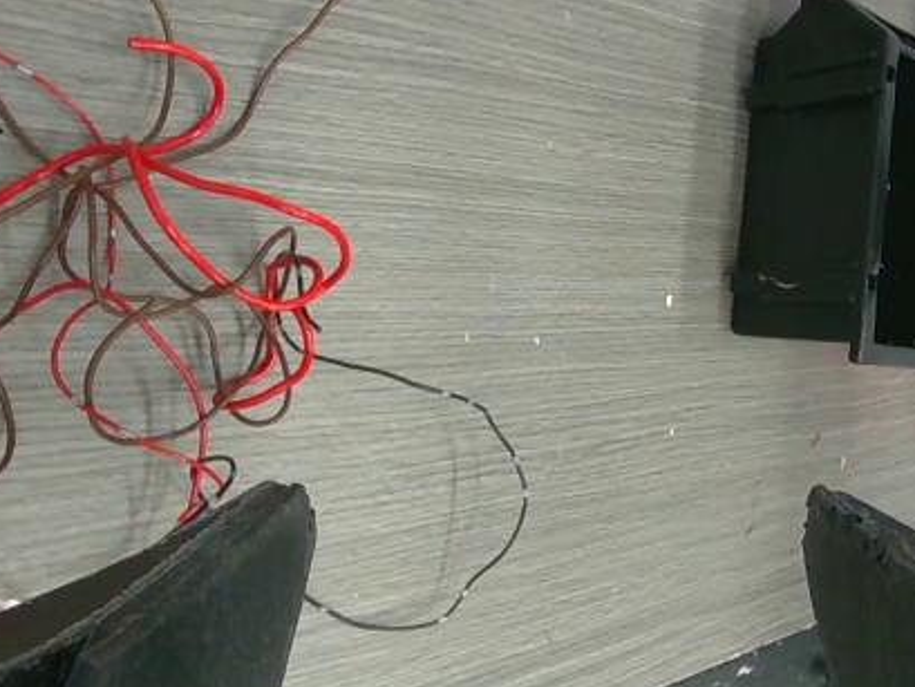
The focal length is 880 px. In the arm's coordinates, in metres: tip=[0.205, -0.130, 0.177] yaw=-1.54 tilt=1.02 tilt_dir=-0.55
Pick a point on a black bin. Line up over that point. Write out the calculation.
Black bin: pixel (873, 151)
Going straight down, the gripper lands at: (212, 418)
Offset right in the image ~ 0.253 m
Offset up in the image ~ 0.100 m
Image right, in the arm's axes = (cos(yaw), sin(yaw)) = (cos(-1.54), sin(-1.54)) = (0.031, -1.000)
Image up, in the arm's axes = (-sin(yaw), cos(yaw)) = (1.000, 0.031)
Move = offset right * image right + offset up * image up = 0.253 * (0.031, -1.000) + 0.100 * (1.000, 0.031) = (0.108, -0.250) m
Goal = tip + move = (0.205, -0.130) + (0.108, -0.250) = (0.313, -0.380) m
Length of the move = sqrt(0.108**2 + (-0.250)**2) = 0.272 m
Lined up before the move (within 0.02 m)? 0.272 >= 0.02, so no
